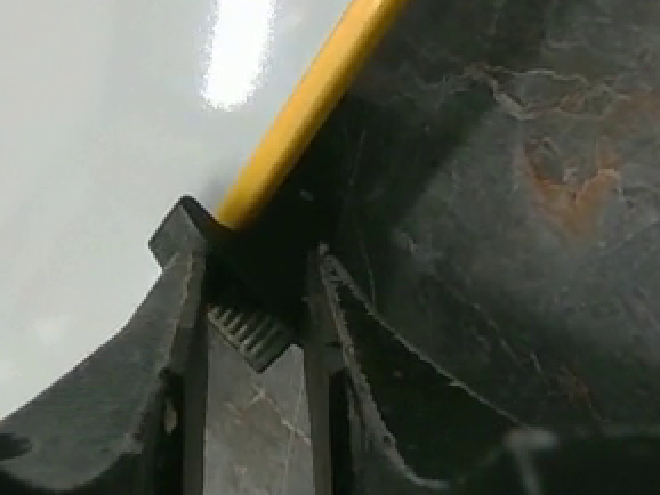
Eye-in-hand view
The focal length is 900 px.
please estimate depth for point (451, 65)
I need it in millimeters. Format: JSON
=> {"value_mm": 160}
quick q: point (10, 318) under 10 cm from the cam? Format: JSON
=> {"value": false}
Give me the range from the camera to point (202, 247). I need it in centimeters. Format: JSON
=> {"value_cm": 14.7}
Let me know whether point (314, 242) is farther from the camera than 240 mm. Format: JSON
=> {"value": false}
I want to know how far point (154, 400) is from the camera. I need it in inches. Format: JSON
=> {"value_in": 3.5}
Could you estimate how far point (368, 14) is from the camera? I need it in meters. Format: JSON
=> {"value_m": 0.129}
